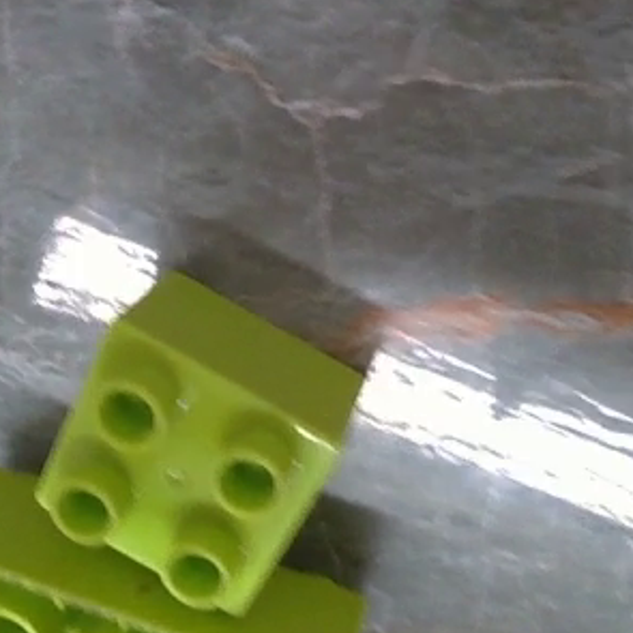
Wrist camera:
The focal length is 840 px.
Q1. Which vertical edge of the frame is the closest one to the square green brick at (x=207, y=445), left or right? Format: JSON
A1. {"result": "left"}

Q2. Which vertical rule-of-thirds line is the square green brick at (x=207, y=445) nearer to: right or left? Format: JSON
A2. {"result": "left"}

